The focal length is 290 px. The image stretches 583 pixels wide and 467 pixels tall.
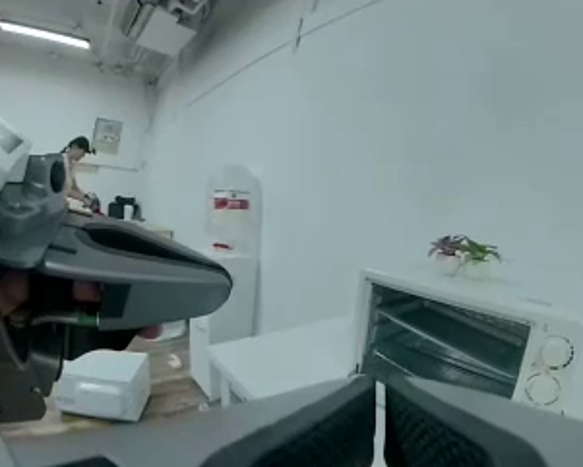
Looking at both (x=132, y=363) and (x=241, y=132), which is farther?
(x=241, y=132)

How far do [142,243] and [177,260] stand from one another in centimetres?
2.8

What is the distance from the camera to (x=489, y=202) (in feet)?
2.373

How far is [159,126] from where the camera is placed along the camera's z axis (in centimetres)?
430.3

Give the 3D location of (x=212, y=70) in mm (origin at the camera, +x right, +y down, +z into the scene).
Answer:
(-850, -1583, 2763)

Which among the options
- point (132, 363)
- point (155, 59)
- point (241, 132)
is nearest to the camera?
point (132, 363)

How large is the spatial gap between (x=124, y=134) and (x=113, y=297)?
5.930m

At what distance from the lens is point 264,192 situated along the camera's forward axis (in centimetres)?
174.3

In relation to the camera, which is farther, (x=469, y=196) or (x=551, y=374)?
(x=469, y=196)

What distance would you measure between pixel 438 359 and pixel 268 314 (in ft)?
3.711

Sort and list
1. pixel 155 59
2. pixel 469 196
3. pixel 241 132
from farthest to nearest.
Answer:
1. pixel 155 59
2. pixel 241 132
3. pixel 469 196

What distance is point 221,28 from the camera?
2.752m

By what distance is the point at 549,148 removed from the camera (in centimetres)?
57.7

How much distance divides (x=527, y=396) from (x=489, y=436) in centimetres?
44.5

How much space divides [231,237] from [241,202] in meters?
0.202

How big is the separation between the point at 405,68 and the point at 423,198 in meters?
0.543

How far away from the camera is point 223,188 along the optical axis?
168.0 centimetres

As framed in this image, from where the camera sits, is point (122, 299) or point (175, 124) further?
point (175, 124)

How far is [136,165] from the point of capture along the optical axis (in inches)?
203.45

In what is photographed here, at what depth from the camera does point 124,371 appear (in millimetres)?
1450

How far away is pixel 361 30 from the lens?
1.204 metres

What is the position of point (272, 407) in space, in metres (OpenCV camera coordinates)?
(-0.008, 0.053, 0.085)

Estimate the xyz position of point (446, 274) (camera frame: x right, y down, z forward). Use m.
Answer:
(0.319, 0.088, 0.546)
